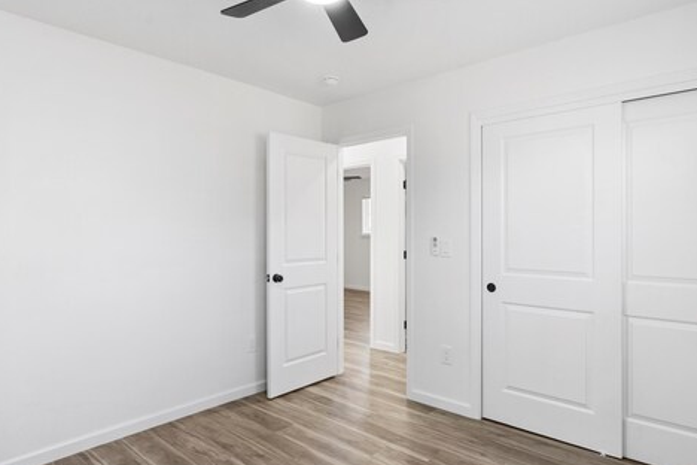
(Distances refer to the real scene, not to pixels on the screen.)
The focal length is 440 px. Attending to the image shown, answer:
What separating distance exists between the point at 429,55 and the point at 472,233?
1253 millimetres

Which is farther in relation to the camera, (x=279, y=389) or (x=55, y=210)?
(x=279, y=389)

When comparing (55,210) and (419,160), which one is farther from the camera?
(419,160)

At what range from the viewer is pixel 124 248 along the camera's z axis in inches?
113

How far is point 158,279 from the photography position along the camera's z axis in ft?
9.98

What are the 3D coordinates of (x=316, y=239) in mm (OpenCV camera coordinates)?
(-281, 60, 3861)

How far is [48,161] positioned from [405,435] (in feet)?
9.04

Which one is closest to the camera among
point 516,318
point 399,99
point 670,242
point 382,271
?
point 670,242

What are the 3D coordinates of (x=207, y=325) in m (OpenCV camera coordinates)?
(-1.06, 0.70, 3.33)

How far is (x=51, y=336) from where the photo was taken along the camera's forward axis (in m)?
2.55

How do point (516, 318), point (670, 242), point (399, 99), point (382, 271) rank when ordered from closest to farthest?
point (670, 242)
point (516, 318)
point (399, 99)
point (382, 271)

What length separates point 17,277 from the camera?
2415 millimetres

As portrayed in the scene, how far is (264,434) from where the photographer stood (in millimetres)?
2899

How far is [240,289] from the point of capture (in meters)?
3.55

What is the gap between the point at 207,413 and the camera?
3225 millimetres

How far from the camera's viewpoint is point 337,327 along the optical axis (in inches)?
159

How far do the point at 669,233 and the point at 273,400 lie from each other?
2.89 m

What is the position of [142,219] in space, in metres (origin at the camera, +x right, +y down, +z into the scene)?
(-1.39, -0.08, 2.95)

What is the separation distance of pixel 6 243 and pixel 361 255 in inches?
303

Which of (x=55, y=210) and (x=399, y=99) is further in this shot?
(x=399, y=99)

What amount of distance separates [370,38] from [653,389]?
2.63 metres

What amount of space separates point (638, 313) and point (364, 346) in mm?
3039

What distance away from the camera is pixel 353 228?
32.5 feet
